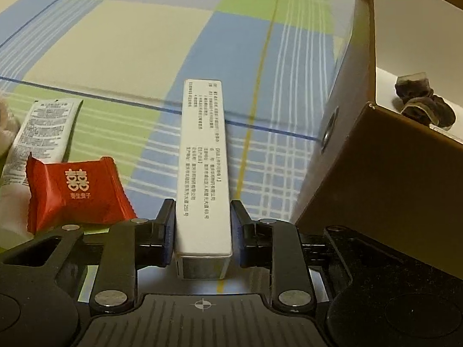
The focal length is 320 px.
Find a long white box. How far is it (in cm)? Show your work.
Pixel: (202, 210)
Edges: (178, 179), (228, 179)
Span in pixels = 228 - 178 = 50 px
True span ≈ 2.1 cm
Depth = focal length * true span / span in pixels = 320 * 2.1 / 50 = 13.4 cm
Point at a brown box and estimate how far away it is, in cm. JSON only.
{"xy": [383, 176], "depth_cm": 9.3}
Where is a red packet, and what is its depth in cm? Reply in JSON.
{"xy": [85, 191], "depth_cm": 16.3}
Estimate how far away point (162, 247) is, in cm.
9.3
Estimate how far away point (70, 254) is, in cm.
7.3
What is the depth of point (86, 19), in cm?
33.2
